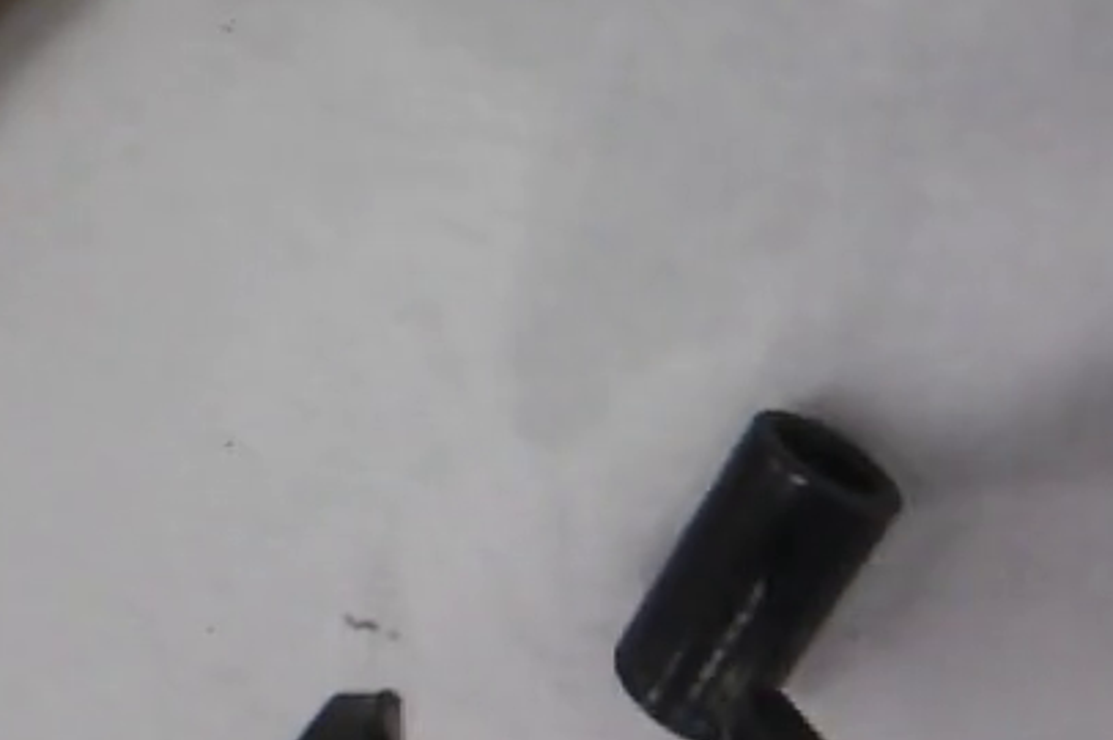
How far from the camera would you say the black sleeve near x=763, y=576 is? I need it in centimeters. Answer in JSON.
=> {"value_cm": 13.9}
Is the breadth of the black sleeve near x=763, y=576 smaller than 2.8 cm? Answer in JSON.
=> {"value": true}
